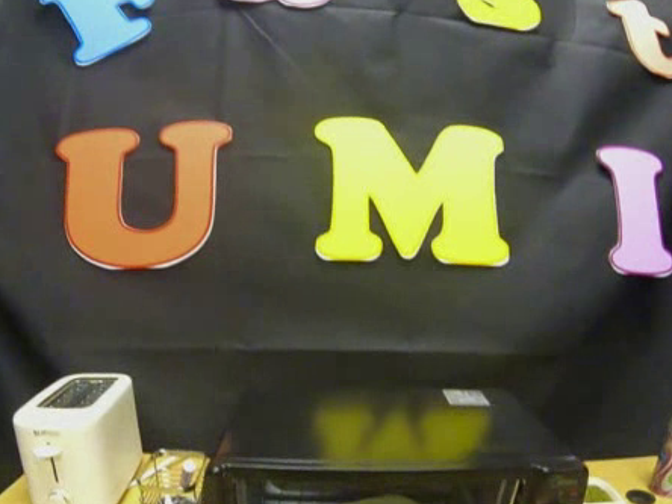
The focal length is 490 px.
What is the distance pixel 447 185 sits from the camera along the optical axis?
809 millimetres

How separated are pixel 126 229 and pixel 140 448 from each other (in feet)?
1.332

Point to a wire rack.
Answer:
(176, 497)

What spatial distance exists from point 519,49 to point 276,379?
2.805 ft

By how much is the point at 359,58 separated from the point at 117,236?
0.545m

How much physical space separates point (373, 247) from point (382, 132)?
0.227 meters

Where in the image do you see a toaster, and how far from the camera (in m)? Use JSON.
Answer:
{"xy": [74, 444], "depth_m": 0.443}

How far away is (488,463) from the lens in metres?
0.329

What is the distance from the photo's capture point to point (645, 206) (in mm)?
805

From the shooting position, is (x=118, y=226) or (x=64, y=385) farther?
(x=118, y=226)

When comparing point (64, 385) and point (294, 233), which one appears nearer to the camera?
point (64, 385)

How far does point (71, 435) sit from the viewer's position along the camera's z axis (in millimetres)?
442

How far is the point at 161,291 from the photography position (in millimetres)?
748

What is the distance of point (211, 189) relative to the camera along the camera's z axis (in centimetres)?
77.3

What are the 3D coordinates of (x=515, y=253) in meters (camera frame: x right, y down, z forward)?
(0.309, -0.011, 0.804)

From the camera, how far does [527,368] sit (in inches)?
30.64

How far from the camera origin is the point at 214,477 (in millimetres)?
313

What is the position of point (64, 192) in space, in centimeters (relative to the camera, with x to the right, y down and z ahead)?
(-45.7, -14.4, 74.4)

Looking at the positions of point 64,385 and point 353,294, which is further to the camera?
point 353,294
